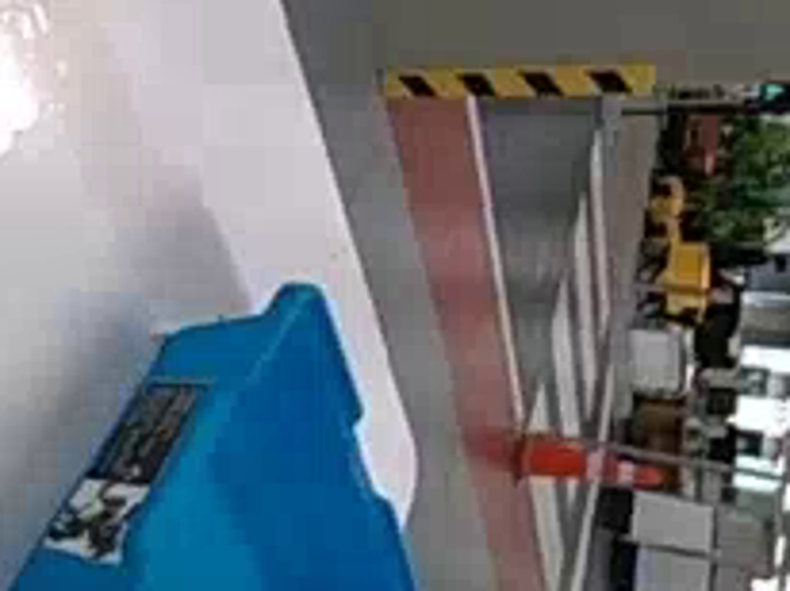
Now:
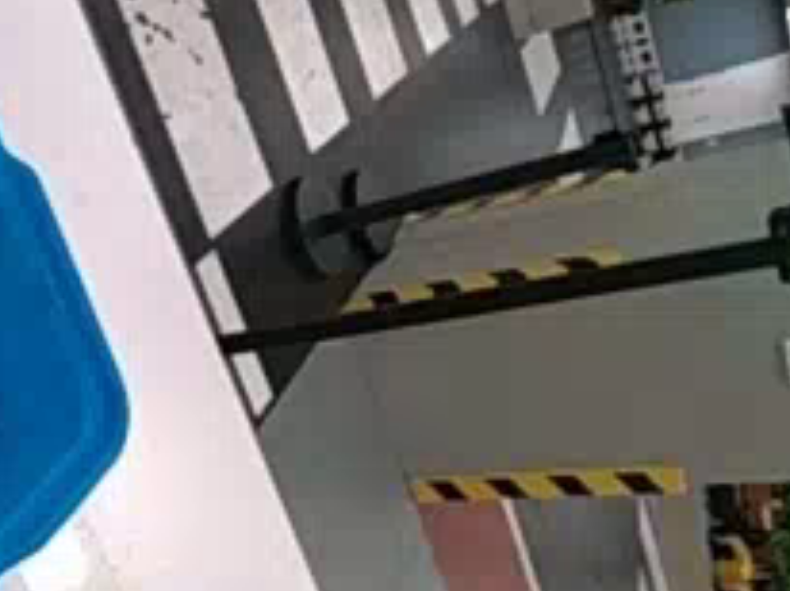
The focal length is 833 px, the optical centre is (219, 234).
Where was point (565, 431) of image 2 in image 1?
[548, 27]
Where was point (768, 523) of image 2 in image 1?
[709, 168]
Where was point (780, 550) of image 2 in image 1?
[713, 192]
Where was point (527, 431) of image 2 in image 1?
[509, 26]
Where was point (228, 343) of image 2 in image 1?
out of view
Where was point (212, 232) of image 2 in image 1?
out of view
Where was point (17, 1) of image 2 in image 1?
out of view
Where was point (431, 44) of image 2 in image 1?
out of view
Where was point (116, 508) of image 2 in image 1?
out of view
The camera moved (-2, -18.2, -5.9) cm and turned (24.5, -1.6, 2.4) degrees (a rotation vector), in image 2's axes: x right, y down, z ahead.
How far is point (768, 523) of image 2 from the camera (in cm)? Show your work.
Match in image 1: (709, 168)
Lens distortion: small
Corrected for the turn = (709, 168) rotated by (-24.5, 1.6, -2.4) degrees = (774, 515)
Shift in y = 515 - 523 = -8 px, too small to triangulate
Depth by eye: about 954.7 cm
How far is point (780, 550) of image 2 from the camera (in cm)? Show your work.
Match in image 1: (713, 192)
Lens distortion: small
Corrected for the turn = (713, 192) rotated by (-24.5, 1.6, -2.4) degrees = (786, 542)
Shift in y = 542 - 550 = -8 px, too small to triangulate
Depth by eye: about 928.7 cm
